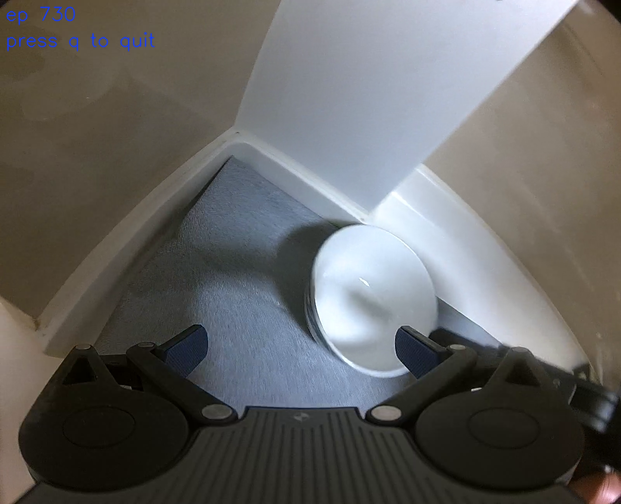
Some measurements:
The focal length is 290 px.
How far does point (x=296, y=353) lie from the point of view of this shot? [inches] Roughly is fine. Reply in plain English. Judging by eye, point (x=296, y=353) is 9 in from the camera.
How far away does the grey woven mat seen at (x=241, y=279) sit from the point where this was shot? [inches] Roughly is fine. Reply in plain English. Measured from the camera, the grey woven mat seen at (x=241, y=279) is 9 in away.
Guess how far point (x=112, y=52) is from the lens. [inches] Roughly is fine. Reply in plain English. In camera coordinates, point (x=112, y=52) has a depth of 3 in.
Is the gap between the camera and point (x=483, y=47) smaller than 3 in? No
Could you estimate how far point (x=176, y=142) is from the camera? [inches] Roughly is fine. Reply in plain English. The camera's distance to point (x=176, y=142) comes out to 6 in.
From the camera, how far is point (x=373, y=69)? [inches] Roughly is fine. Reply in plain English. The distance from the camera to point (x=373, y=69) is 6 in.
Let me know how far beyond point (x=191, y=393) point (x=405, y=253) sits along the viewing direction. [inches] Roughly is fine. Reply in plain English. Taking point (x=191, y=393) as the reference, point (x=405, y=253) is farther away by 7 in.
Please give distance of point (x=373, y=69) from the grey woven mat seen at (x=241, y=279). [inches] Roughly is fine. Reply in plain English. The real-world distance between point (x=373, y=69) and the grey woven mat seen at (x=241, y=279) is approximately 7 in.
